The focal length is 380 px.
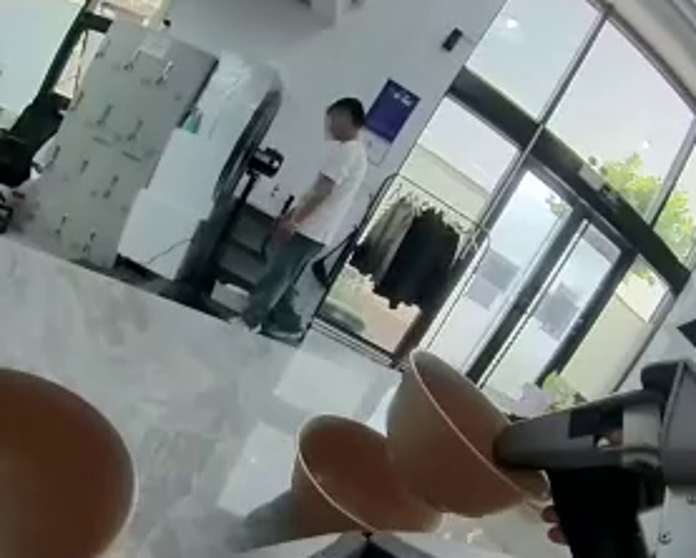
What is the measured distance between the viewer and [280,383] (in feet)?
1.29

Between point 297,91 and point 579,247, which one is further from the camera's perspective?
point 579,247

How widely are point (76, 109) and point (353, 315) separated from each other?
2910 millimetres

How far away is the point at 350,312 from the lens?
3664mm

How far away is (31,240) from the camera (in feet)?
8.42

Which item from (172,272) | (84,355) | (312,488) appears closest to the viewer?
(312,488)

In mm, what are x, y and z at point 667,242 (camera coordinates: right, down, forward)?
(3645, -564, 3652)

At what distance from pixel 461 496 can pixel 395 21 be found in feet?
11.84

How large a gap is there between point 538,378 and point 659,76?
3729mm

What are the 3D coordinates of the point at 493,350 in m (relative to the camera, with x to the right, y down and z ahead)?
(1.503, 0.709, 3.701)

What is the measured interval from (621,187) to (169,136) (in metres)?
4.22

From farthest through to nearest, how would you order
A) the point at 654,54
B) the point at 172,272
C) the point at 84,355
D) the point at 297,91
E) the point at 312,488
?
the point at 654,54 > the point at 297,91 > the point at 172,272 > the point at 84,355 > the point at 312,488

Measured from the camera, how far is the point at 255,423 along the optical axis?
0.984 feet

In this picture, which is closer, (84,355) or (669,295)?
(84,355)

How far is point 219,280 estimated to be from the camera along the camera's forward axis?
9.032 ft

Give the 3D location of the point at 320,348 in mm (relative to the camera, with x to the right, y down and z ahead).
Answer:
(-232, 568, 3104)

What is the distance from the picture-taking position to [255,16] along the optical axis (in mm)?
2882

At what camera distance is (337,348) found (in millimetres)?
3360

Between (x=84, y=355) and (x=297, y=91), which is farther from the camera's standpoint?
(x=297, y=91)

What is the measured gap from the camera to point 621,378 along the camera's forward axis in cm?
384.8

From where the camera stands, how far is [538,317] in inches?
145.65

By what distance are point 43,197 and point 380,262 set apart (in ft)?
8.85

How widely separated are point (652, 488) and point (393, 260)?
9.267ft
